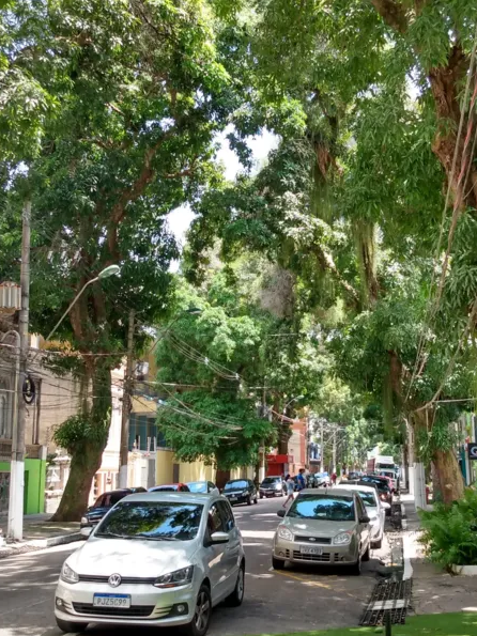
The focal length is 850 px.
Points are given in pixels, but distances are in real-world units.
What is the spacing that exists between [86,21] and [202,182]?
7981 mm

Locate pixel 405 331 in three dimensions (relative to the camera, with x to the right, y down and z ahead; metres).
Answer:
(4.43, 0.37, 22.28)

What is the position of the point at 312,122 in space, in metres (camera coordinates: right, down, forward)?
(2.31, -6.06, 26.16)

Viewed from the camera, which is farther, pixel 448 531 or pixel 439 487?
pixel 439 487

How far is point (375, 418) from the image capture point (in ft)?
151

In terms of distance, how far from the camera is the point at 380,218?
15886mm

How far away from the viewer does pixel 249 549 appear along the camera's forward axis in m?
20.2

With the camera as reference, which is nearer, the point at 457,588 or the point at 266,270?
the point at 457,588

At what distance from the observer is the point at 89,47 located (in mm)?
21738

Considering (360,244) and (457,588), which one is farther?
(360,244)

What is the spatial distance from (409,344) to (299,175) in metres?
7.52

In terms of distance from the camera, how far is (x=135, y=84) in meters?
22.9

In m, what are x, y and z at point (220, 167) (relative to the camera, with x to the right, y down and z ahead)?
(-0.58, -5.04, 28.37)

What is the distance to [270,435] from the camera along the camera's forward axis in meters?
43.7

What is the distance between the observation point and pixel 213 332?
3856cm

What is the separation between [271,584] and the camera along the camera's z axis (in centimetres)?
1399

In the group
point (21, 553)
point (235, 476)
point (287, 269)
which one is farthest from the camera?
point (235, 476)

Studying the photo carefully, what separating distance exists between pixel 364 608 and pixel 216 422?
2905 cm

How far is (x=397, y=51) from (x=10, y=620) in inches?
363

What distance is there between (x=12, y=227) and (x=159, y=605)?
2107 centimetres

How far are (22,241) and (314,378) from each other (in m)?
15.0

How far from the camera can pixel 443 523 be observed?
15025 mm

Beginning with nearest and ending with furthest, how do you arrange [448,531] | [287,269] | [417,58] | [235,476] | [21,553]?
[417,58] < [448,531] < [21,553] < [287,269] < [235,476]
